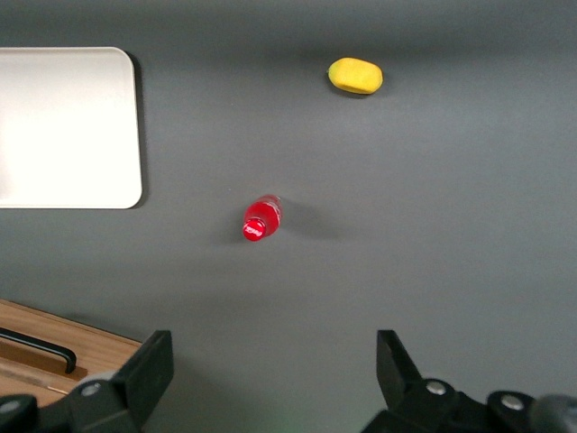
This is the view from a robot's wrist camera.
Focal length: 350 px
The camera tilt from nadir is 10 degrees.
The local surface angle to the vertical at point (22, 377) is 78 degrees.
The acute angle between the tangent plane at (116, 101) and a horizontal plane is 0 degrees.
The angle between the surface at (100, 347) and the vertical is 11 degrees.
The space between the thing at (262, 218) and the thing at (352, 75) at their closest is 7.8 in.
